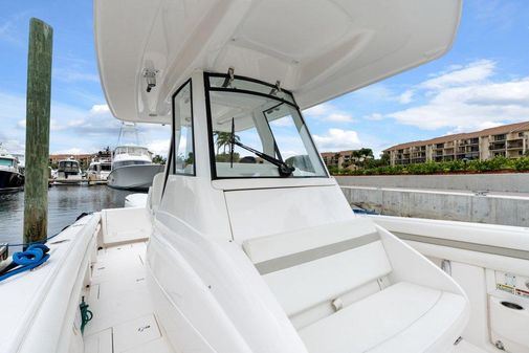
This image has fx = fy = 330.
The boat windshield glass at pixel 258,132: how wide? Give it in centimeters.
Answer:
99.4cm
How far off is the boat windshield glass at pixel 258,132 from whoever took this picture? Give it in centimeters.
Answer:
309.1cm
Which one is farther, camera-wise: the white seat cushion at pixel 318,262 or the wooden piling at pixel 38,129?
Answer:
The wooden piling
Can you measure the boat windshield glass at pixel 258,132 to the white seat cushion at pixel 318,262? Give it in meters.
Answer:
1.394m
